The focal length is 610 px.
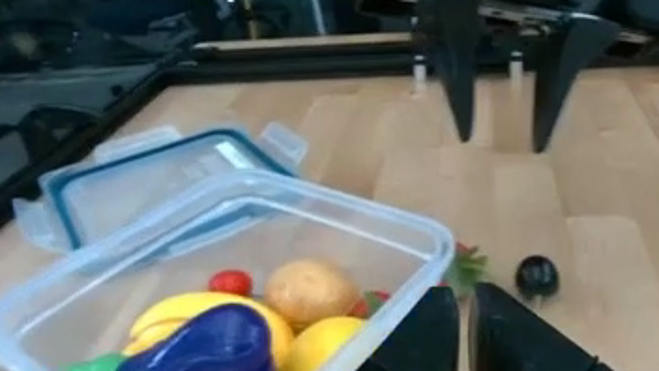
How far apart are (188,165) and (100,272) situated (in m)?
0.19

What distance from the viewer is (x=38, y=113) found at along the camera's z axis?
25.24 inches

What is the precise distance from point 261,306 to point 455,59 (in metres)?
0.17

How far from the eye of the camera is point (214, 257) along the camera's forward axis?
1.359ft

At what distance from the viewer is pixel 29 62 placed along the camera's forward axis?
3.63 m

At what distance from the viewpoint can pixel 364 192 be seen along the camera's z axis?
477 millimetres

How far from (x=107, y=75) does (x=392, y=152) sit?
10.549 ft

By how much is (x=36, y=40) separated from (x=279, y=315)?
145.53 inches

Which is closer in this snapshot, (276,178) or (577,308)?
(577,308)

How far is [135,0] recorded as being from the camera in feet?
9.64

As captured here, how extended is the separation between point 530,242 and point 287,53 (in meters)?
0.47

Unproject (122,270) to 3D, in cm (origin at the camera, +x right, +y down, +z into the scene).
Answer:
(-13.5, 5.7, 41.9)

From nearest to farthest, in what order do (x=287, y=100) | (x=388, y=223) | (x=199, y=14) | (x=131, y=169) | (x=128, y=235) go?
(x=388, y=223) < (x=128, y=235) < (x=131, y=169) < (x=287, y=100) < (x=199, y=14)

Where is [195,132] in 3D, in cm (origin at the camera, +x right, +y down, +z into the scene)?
(-13.0, -5.2, 62.7)

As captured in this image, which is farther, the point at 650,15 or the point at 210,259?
the point at 210,259

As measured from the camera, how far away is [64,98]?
127.74 inches

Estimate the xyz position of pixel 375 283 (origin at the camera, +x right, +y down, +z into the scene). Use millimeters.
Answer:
(29, 60, 366)

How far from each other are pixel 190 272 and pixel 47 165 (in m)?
0.24

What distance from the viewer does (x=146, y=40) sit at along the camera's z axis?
10.100 ft

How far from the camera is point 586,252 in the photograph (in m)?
0.37

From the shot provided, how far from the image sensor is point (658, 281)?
33.5 centimetres

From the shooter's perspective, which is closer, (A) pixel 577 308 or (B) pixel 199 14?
(A) pixel 577 308

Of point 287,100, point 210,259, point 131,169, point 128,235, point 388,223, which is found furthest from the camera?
point 287,100
